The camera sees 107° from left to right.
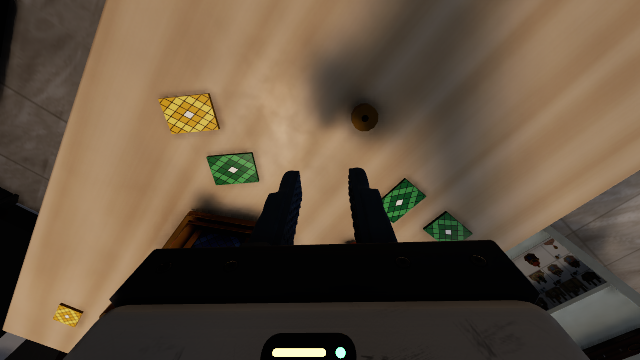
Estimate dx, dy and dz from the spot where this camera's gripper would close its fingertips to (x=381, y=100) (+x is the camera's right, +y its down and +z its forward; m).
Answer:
(0.056, -0.078, 0.065)

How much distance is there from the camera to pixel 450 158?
254 millimetres

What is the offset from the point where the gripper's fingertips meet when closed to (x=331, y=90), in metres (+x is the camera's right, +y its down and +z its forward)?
(0.008, -0.086, 0.062)

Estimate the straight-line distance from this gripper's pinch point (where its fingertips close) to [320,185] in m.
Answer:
0.109

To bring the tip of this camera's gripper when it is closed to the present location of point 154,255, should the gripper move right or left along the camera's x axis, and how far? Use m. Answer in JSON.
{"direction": "left", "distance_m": 0.057}

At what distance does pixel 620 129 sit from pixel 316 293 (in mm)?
353

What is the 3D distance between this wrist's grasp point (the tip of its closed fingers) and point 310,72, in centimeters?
11.5

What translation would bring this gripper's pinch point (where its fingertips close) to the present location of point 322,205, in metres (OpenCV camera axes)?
(0.000, 0.029, 0.122)

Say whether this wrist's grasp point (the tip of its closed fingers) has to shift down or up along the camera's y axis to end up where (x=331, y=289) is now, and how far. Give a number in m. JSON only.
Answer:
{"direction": "down", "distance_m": 0.027}

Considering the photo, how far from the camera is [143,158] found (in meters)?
0.264

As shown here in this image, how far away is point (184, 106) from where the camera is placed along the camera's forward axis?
0.232 metres

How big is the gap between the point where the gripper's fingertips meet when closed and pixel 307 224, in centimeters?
14.7

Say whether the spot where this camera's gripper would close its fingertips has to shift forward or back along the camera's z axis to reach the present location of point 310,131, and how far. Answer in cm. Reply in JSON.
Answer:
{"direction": "forward", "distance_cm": 8.1}

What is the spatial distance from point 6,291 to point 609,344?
268.4 cm

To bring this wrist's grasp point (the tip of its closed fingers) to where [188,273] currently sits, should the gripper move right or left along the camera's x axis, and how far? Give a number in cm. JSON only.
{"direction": "left", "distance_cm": 4.2}

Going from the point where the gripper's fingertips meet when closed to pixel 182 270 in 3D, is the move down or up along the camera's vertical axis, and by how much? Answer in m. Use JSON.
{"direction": "down", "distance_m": 0.026}

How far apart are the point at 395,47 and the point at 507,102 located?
12.1 centimetres

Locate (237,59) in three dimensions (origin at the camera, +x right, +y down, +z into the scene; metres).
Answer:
(-0.075, -0.109, 0.216)

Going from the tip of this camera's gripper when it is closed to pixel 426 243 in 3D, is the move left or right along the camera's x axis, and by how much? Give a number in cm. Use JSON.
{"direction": "right", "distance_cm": 3.0}

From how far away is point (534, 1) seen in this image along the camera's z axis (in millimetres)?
190
